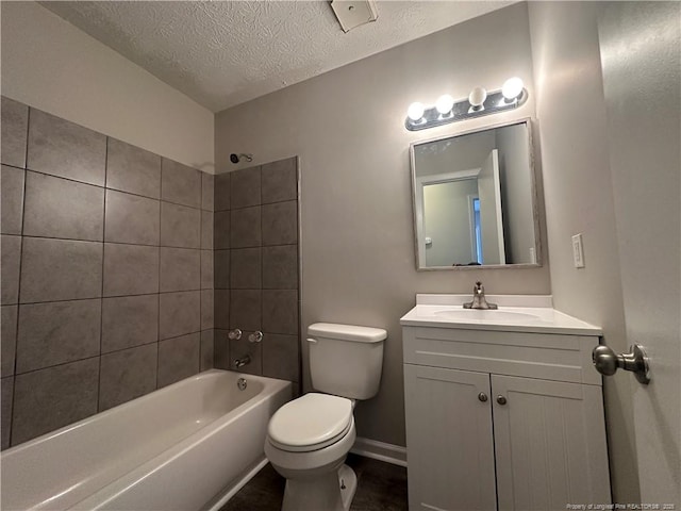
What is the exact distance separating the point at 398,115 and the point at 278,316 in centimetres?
148

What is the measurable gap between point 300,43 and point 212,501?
243cm

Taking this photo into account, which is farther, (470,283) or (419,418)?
(470,283)

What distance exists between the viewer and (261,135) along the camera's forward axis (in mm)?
2043

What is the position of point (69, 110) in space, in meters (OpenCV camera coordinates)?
(-1.39, -0.75, 1.41)

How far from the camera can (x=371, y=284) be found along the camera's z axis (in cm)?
163

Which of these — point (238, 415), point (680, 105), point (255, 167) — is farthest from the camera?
point (255, 167)

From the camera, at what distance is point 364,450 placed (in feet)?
5.31

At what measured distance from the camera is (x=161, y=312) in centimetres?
176

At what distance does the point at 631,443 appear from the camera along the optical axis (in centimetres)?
71

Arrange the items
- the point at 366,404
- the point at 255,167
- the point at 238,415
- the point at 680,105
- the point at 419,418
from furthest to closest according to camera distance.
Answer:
1. the point at 255,167
2. the point at 366,404
3. the point at 238,415
4. the point at 419,418
5. the point at 680,105

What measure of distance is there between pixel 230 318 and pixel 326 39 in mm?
1918

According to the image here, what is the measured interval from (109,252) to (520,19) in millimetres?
2491

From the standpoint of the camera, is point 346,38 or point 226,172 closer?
point 346,38

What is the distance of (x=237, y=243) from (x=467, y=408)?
5.67ft

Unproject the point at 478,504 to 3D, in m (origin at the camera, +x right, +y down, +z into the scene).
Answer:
(0.51, 0.91, 1.01)

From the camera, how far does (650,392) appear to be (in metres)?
0.43

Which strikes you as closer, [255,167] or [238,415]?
[238,415]

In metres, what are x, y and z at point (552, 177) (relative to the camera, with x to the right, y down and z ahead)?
(0.90, -0.33, 1.16)

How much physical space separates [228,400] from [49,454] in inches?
34.2

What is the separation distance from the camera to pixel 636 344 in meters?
0.47

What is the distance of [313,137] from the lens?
1853 millimetres

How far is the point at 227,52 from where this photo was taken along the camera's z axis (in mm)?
1650
